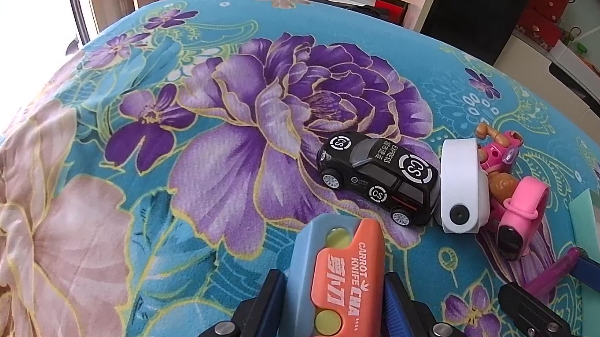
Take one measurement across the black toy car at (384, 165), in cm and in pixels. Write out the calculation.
Physical size ≈ 3.4 cm
Edge pixels: (367, 198), (396, 143)
Size in pixels = √((396 - 367)² + (198 - 143)²) = 62 px
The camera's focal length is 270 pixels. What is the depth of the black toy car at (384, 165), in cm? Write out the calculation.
Distance from the camera = focal length · physical size / size in pixels = 270 · 3.4 / 62 = 14.8 cm
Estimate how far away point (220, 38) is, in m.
0.205
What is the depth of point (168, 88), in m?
0.160
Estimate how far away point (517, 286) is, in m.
0.123
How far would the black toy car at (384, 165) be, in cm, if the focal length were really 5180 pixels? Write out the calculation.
Distance from the camera = focal length · physical size / size in pixels = 5180 · 3.4 / 62 = 284.1 cm
